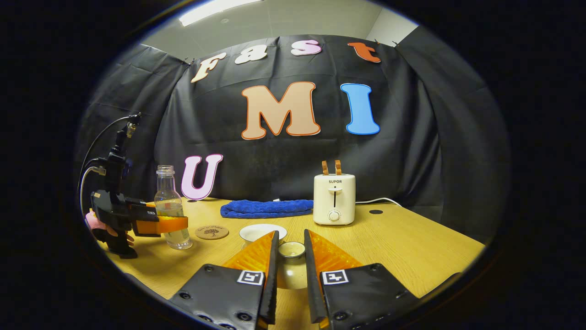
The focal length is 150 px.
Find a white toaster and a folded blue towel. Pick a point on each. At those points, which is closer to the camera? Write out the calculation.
White toaster: pixel (333, 199), depth ≈ 40.2 cm
Folded blue towel: pixel (266, 207), depth ≈ 52.8 cm
Comparison: 40.2 < 52.8
Closer to the camera: white toaster
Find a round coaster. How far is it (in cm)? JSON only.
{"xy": [211, 231], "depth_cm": 32.4}
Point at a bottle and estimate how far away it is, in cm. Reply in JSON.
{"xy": [170, 209], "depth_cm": 19.5}
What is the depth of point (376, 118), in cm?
59.7
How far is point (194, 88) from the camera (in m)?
0.822
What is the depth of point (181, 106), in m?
0.821
